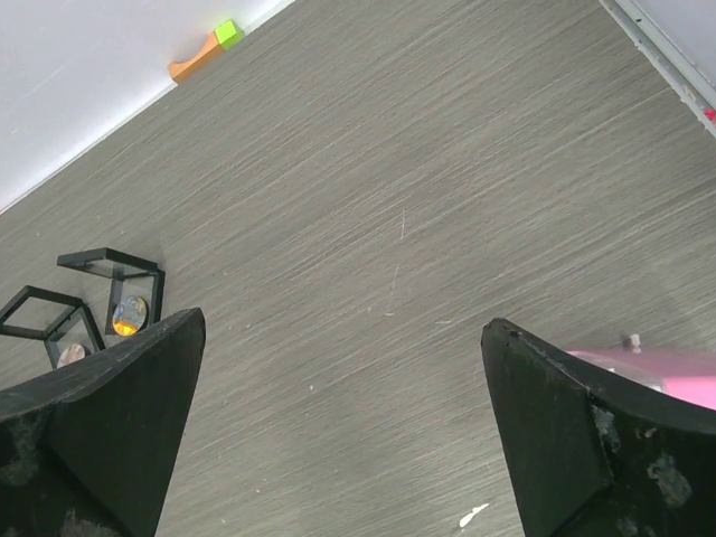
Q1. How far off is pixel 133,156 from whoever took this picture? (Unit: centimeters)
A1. about 59.5 cm

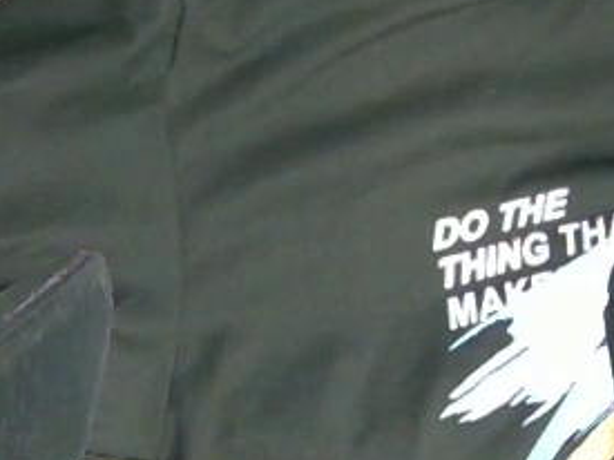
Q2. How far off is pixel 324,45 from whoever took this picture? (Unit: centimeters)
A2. about 33.1 cm

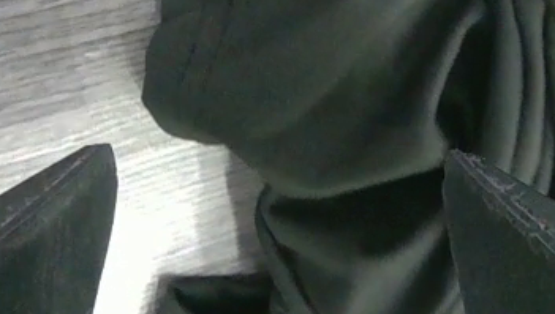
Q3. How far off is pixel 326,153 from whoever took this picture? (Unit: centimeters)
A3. about 15.9 cm

